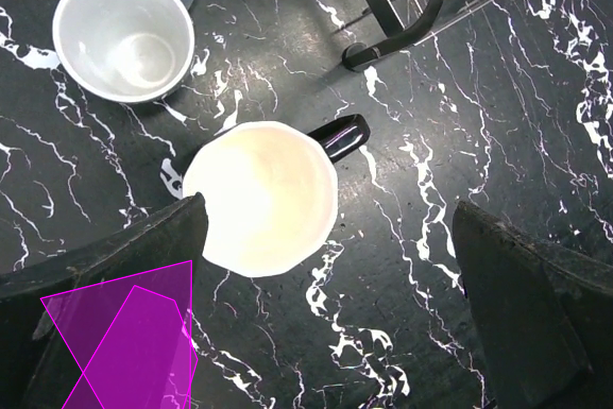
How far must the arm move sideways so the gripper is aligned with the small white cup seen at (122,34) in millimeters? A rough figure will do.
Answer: Left 142mm
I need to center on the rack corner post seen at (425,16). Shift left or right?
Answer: Right
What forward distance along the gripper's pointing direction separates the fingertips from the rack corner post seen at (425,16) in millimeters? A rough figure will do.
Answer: Around 107mm
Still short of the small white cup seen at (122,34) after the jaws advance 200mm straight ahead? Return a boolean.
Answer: False
